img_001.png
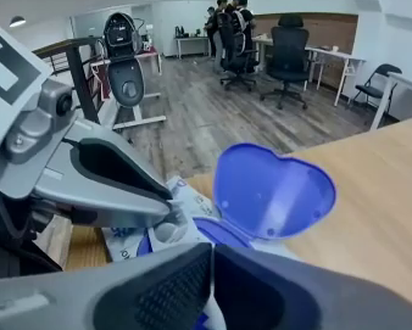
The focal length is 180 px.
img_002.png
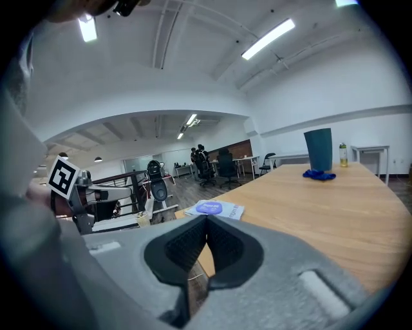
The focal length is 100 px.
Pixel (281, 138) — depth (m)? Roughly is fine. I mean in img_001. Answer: Approximately 1.7m.
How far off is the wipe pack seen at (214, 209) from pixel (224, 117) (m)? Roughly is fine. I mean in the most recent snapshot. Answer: The distance is about 4.8m.
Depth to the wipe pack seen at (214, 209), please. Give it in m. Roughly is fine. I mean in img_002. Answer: Around 0.3m.
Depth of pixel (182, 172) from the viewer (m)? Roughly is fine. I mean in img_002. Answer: The camera is 6.2m from pixel (182, 172).
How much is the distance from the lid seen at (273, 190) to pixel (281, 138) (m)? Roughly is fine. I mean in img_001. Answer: roughly 1.7m
